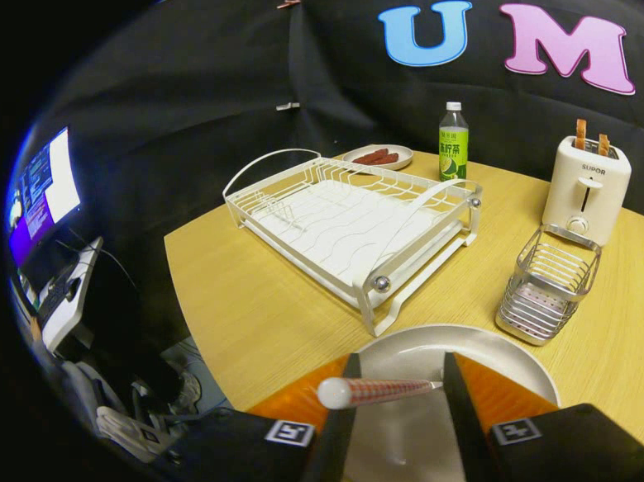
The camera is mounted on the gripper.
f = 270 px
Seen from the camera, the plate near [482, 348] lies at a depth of 18.9 cm.
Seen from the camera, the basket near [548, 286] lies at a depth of 15.1 cm.
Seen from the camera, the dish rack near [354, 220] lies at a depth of 45.1 cm.
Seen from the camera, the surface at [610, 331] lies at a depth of 14.8 cm.
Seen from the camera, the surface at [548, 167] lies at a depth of 49.0 cm.
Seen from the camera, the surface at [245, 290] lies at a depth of 37.7 cm.
